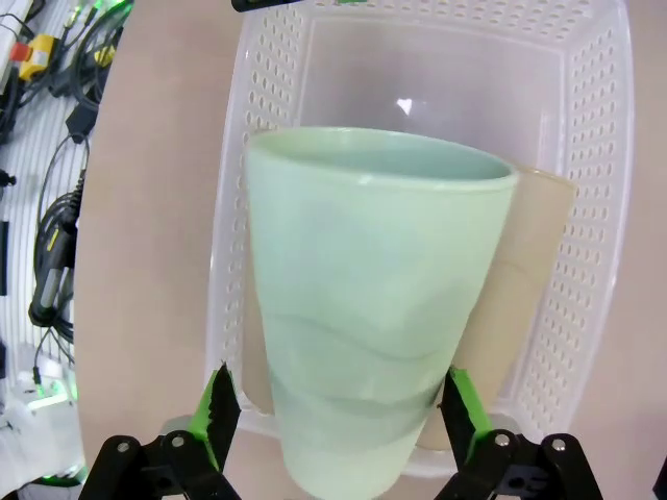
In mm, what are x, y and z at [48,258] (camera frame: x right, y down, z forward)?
(-432, -7, 455)

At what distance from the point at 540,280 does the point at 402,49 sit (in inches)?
8.04

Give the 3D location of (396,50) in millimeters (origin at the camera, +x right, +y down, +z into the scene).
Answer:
(47, -163, 256)

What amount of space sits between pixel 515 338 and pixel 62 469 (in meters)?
0.67

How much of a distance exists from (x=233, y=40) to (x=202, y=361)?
0.914ft

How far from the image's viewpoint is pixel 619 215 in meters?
0.15

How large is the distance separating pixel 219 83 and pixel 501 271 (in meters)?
0.27

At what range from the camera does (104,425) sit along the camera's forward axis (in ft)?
1.06

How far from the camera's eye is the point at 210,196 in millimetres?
289

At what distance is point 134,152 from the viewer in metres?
0.31

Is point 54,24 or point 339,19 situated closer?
point 339,19

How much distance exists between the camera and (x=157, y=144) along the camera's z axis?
0.985 feet

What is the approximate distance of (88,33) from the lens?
17.87 inches

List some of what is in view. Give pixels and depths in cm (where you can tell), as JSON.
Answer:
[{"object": "brown cup", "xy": [534, 239], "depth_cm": 14.5}, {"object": "mint cup", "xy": [375, 303]}, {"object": "basket", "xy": [595, 156], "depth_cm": 17.6}]

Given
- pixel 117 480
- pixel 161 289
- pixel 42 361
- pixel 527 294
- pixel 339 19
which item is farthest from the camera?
pixel 42 361

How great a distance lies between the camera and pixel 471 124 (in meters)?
0.25

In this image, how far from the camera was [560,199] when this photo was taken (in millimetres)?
142

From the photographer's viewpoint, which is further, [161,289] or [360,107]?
[161,289]
